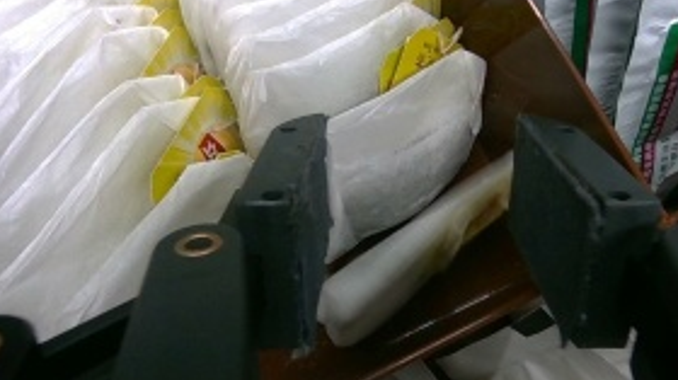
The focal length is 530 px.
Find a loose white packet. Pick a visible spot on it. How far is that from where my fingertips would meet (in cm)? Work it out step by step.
Where the fingertips would meet: pixel (432, 183), depth ≈ 11.2 cm
Loose white packet: pixel (417, 248), depth ≈ 11.3 cm
Ahead = object depth − fingertip depth = 11.3 − 11.2 = 0.1 cm
Right of the fingertips ≈ -0.3 cm
Down from the fingertips ≈ 1.4 cm
Total distance = √(ahead² + right² + down²) = √(0.1² + (-0.3)² + 1.4²) = 1.4 cm
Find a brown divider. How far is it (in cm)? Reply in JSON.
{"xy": [502, 54], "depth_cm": 12.5}
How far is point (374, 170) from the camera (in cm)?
11.3
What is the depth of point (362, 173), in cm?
11.2
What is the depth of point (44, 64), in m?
0.101
